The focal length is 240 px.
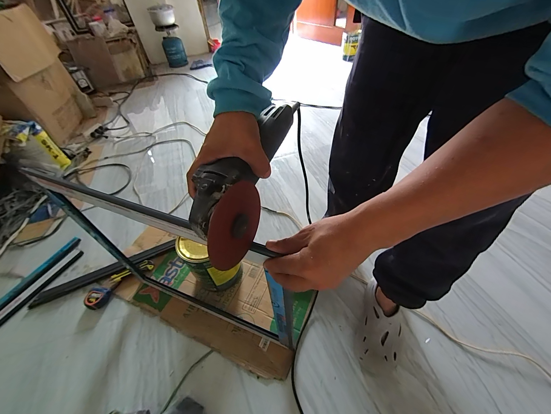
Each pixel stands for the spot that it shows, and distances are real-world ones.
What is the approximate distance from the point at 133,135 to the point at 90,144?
27.3 centimetres

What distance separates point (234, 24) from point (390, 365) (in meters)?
0.795

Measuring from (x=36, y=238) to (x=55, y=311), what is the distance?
454mm

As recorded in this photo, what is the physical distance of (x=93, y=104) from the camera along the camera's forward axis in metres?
1.921

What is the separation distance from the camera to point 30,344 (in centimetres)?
74.3

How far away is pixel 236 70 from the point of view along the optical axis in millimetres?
284

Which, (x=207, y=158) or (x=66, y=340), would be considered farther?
(x=66, y=340)

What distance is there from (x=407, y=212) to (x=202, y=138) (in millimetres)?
1501

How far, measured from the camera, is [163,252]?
913mm

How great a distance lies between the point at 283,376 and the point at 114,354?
0.508 m

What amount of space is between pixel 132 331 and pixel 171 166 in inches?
34.68

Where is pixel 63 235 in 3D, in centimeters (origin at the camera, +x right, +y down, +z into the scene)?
(-93.0, 12.5, 103.3)

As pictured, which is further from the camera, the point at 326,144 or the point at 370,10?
the point at 326,144

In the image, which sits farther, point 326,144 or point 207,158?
point 326,144

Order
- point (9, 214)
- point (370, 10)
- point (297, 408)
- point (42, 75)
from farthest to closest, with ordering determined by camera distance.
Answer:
point (42, 75), point (9, 214), point (297, 408), point (370, 10)

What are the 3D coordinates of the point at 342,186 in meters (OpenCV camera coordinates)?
(0.162, -0.049, 0.573)

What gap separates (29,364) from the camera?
2.310 feet

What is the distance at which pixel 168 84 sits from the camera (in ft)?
7.533

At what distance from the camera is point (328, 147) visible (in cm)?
129.5

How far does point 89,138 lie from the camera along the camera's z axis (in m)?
1.606

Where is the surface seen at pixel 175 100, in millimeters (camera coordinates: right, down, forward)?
(-869, -922, 2042)

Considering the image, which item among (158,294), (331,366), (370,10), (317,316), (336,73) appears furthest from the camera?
(336,73)

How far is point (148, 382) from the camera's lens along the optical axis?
64.8 centimetres
